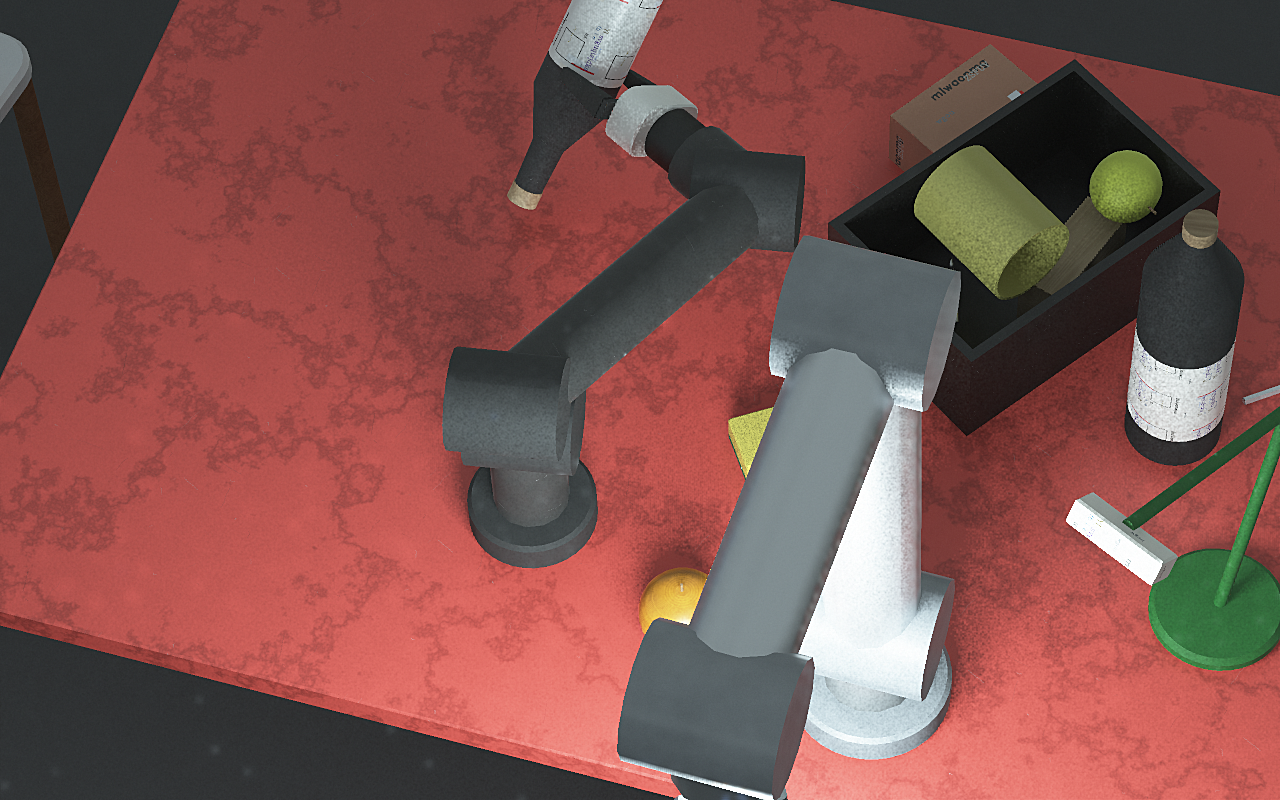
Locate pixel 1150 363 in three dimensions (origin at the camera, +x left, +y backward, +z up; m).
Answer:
(-0.450, -3.481, 0.032)

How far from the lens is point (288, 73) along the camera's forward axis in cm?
388.2

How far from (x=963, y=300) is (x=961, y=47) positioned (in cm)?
30.6

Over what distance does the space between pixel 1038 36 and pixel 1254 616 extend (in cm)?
154.8

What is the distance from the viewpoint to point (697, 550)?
140.11 inches

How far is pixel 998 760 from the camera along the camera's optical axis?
134.99 inches

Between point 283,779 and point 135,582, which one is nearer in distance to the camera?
point 135,582

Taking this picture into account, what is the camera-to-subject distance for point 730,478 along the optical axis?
3.601 meters

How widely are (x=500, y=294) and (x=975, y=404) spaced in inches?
18.49

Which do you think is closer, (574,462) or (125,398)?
(574,462)

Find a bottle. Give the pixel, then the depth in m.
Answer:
(1184, 344), 3.433 m

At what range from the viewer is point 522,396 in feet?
10.832

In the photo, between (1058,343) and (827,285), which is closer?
(827,285)

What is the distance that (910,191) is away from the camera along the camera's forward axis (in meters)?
3.650

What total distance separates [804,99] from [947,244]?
0.315 metres

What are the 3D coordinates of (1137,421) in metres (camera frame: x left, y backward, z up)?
(-0.449, -3.567, -0.019)

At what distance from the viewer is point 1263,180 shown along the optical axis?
3.769m

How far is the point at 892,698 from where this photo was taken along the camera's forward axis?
3.409 meters
